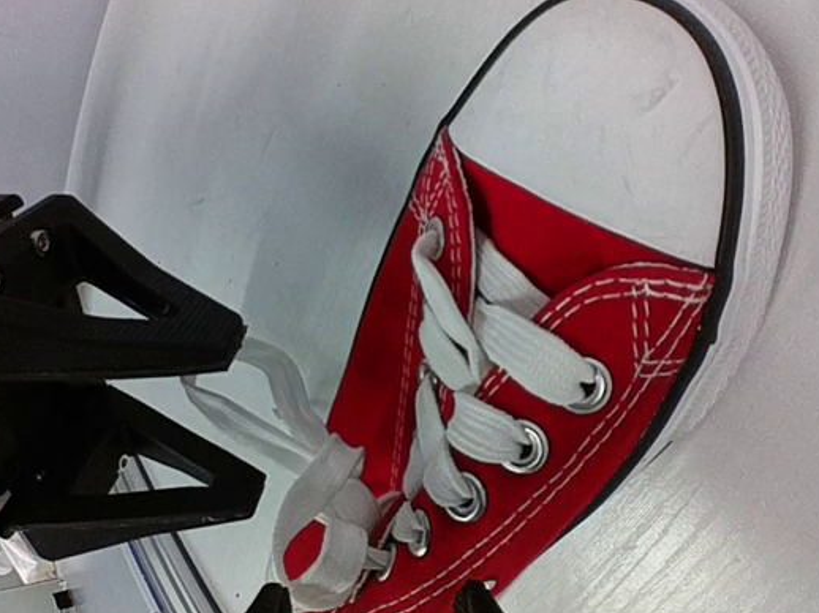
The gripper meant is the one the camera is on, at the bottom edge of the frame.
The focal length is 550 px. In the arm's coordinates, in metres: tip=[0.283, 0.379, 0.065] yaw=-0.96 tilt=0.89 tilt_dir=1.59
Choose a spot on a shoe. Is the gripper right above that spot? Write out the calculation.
Shoe: pixel (569, 294)
Where the gripper would land: (430, 578)
Error right in the image ~ 0.027 m
Error up in the image ~ 0.056 m
Image right, in the arm's axes = (cos(yaw), sin(yaw)) = (cos(-0.96), sin(-0.96)) = (0.574, -0.819)
Image up, in the arm's axes = (-sin(yaw), cos(yaw)) = (0.819, 0.574)
Move = error right * image right + error up * image up = 0.027 * (0.574, -0.819) + 0.056 * (0.819, 0.574) = (0.061, 0.010) m
New position = tip + move = (0.283, 0.379) + (0.061, 0.010) = (0.344, 0.389) m
Length of the move = sqrt(0.061**2 + 0.010**2) = 0.062 m
Lined up (within 0.02 m)? 0.062 >= 0.02, so no
